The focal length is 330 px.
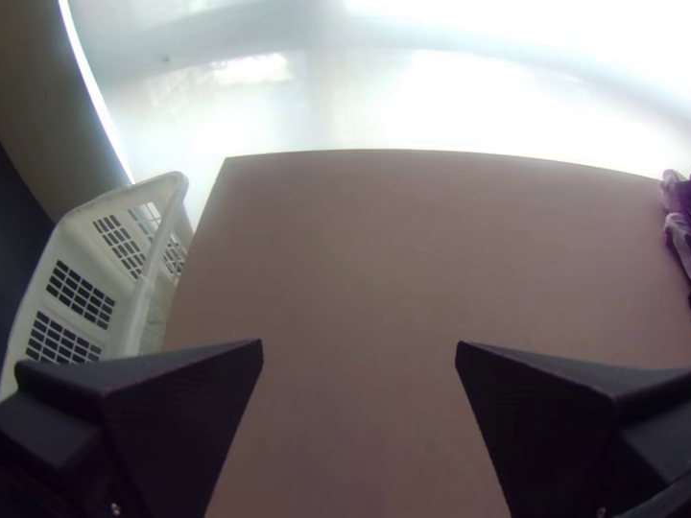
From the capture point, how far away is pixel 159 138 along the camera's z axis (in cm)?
67.9

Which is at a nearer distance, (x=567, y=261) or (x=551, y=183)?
(x=567, y=261)

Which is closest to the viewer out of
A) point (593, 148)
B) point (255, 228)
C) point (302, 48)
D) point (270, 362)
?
point (270, 362)

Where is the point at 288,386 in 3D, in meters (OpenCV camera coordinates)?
(-0.060, 0.132, 0.323)

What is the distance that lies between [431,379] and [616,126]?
84.1 centimetres

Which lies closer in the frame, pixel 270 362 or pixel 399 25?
pixel 270 362

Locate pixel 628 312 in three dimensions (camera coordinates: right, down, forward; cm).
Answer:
(40.2, 7.4, 34.0)

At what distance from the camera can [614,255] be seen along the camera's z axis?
39.9cm

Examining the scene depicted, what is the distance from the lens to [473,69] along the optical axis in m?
0.571

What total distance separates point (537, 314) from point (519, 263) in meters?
0.078

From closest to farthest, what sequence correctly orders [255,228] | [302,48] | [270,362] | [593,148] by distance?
[270,362]
[255,228]
[302,48]
[593,148]

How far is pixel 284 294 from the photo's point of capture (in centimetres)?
39.2

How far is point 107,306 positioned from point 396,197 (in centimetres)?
70.5

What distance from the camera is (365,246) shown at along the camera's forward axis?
1.409ft

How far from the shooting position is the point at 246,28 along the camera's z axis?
0.505 m

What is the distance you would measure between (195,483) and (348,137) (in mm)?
726

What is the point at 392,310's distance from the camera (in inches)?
14.63

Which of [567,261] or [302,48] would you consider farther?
[302,48]

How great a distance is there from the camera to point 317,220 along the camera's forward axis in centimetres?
46.2

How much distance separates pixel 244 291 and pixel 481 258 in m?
0.307

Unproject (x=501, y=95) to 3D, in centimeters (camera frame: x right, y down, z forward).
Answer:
(33.8, -36.2, 60.5)

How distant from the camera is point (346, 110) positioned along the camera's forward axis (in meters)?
0.658

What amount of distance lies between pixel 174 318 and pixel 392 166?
0.402 meters
